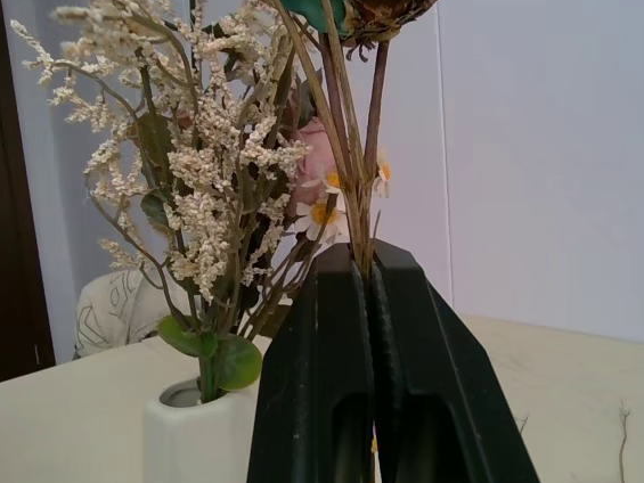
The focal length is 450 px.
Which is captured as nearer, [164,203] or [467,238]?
[164,203]

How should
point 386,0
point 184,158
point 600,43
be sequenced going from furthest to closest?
point 600,43, point 184,158, point 386,0

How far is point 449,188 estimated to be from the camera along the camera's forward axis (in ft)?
2.442

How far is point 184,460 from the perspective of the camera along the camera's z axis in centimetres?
19.0

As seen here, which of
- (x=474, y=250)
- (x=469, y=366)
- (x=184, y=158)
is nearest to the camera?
(x=469, y=366)

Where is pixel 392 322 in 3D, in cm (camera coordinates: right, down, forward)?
(1.0, 1.2, 6.7)

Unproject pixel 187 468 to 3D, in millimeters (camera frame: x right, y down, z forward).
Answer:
(-57, 96, 190)

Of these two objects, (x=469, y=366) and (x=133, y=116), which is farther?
(x=133, y=116)

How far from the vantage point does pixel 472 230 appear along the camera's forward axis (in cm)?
72.8

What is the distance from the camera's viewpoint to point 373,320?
0.074 meters

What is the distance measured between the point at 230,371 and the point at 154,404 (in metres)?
0.037

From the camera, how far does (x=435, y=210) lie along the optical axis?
772 millimetres

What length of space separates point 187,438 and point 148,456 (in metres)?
0.023

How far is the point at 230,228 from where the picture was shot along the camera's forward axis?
16.7cm

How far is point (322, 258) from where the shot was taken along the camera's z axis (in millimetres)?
83

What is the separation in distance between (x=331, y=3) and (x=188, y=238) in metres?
0.104

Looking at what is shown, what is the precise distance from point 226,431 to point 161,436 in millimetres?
28

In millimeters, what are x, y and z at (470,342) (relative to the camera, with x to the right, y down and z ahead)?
(22, 15, 67)

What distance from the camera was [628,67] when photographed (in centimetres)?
53.6

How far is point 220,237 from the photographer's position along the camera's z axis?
0.164 meters

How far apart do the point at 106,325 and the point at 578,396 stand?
0.951 meters

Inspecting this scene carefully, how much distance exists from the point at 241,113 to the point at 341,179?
0.249ft
